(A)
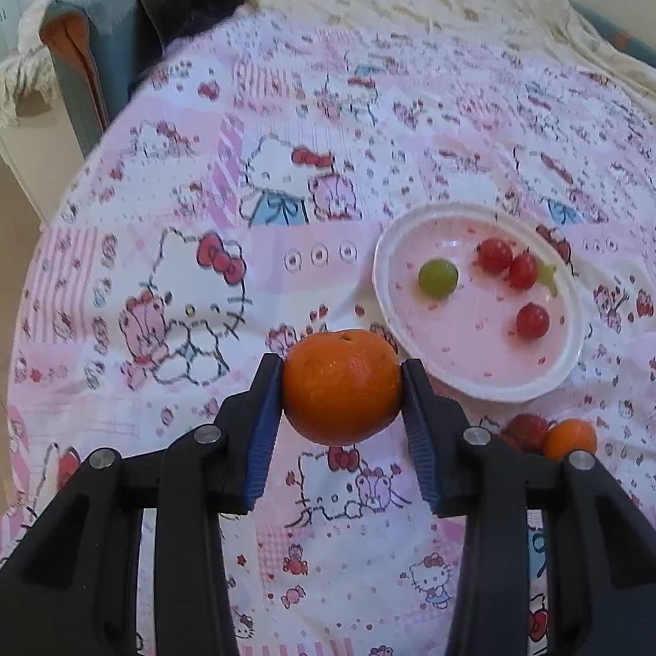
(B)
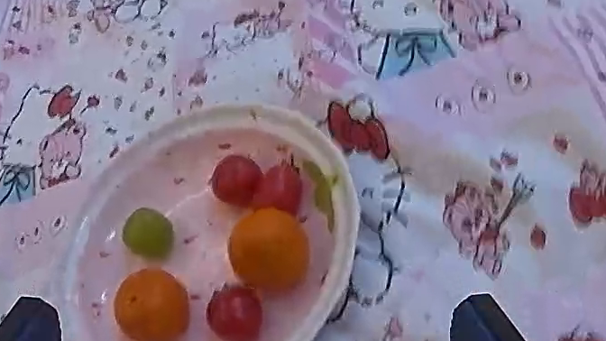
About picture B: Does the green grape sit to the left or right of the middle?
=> Left
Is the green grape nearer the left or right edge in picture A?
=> Right
